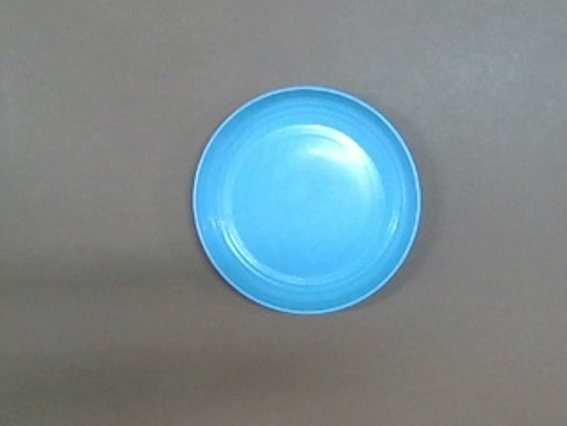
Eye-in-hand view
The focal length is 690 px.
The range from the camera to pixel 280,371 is 25.2 inches.
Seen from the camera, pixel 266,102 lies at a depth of 23.6 inches.
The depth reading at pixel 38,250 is 25.8 inches.
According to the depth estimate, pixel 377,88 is 24.0 inches from the camera.
